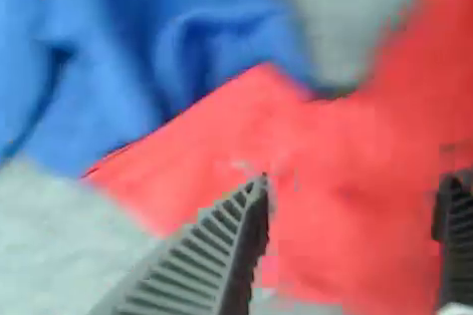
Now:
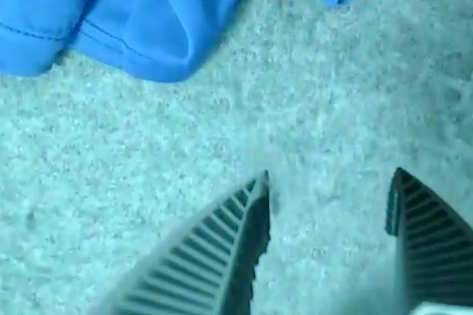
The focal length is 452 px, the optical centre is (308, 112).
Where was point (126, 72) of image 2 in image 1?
[70, 179]
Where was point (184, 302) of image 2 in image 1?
on the gripper
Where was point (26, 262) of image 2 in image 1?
out of view
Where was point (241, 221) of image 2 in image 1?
on the gripper
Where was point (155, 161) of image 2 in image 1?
[97, 267]
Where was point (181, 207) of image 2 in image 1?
hidden
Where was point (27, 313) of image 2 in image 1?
out of view
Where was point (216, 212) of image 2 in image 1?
on the gripper
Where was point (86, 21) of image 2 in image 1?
[33, 134]
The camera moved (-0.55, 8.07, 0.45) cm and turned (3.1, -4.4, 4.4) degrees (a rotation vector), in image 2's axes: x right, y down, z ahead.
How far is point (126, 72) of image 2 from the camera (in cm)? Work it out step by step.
Match in image 1: (70, 179)
Lens distortion: small
With the camera's turn undone = (70, 179) rotated by (-3.1, 4.4, -4.4) degrees = (117, 218)
Shift in y = 218 - 72 = 146 px
Pixels from centre = 218 - 112 = 106 px
Depth = (focal length · move down - pixels from centre · move ahead) / shift = (452 · 8.07 - 106 · 0.45) / 146 = (3647.64 - 47.7) / 146 = 3599.94 / 146 = 24.7 cm
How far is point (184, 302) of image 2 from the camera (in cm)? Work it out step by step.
Match in image 1: it moves with the camera, so can't triangulate
Depth ≈ 8.0 cm
